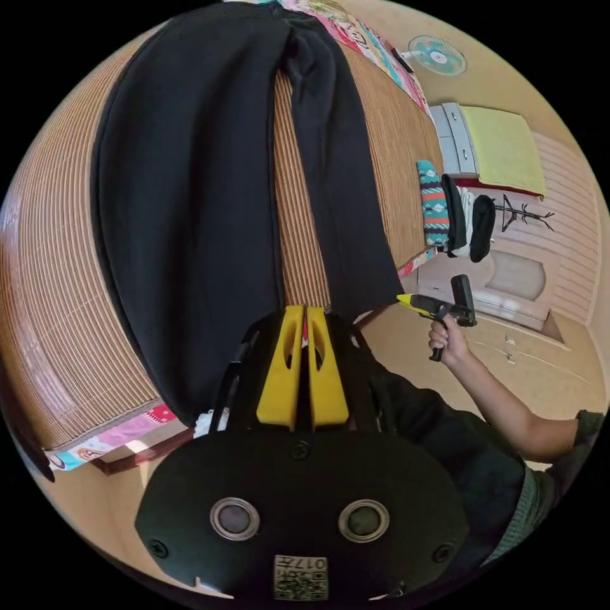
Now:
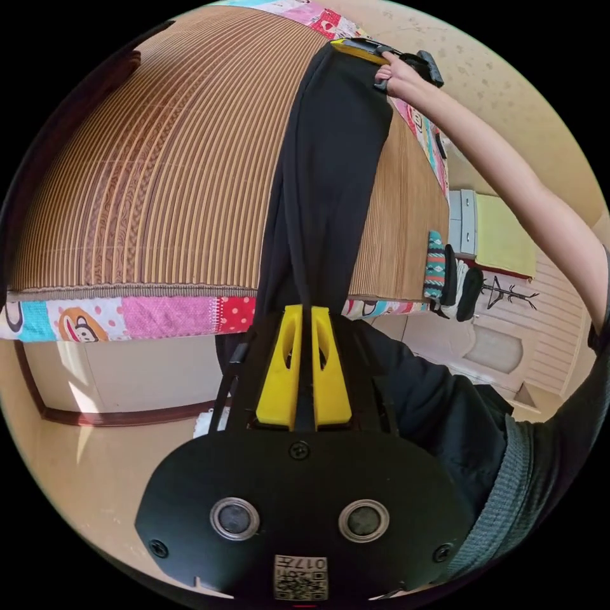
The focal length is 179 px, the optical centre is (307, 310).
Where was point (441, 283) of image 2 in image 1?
[446, 225]
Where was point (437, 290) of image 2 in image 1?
[442, 235]
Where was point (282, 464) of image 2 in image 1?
on the gripper
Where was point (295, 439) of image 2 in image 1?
on the gripper
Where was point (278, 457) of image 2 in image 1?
on the gripper
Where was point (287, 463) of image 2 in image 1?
on the gripper
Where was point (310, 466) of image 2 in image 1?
on the gripper
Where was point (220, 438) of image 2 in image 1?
on the gripper
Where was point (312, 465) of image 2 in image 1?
on the gripper
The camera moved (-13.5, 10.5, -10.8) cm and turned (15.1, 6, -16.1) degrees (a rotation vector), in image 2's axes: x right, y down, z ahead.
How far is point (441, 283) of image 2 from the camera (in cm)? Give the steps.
Match in image 1: (446, 225)
Lens distortion: too large to triangulate
Estimated depth ≈ 69.4 cm
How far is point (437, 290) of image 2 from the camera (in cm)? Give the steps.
Match in image 1: (442, 235)
Lens distortion: too large to triangulate
Estimated depth ≈ 70.6 cm
